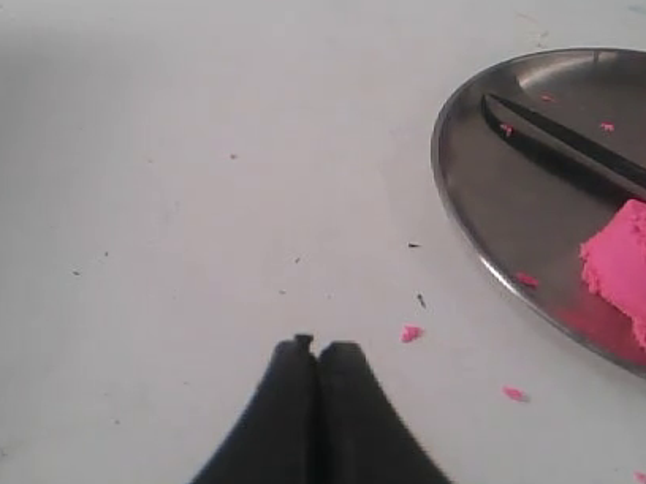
<question>Estimate how far from the lens the knife at (596, 173) is. Round it.</question>
<answer>41 centimeters</answer>
<question>Of the spot at (333, 16) and the spot at (588, 288), which lies nearer to the camera?</question>
<answer>the spot at (588, 288)</answer>
<question>What's the distance to the spot at (551, 274) from the camera position? Round it.</question>
<answer>34 centimeters</answer>
<question>I need to know which of the spot at (124, 298) and the spot at (233, 154) is farther from the camera.</question>
<answer>the spot at (233, 154)</answer>
<question>Quick one: the spot at (295, 233) or the spot at (282, 423), which is farther out from the camera?</question>
<answer>the spot at (295, 233)</answer>
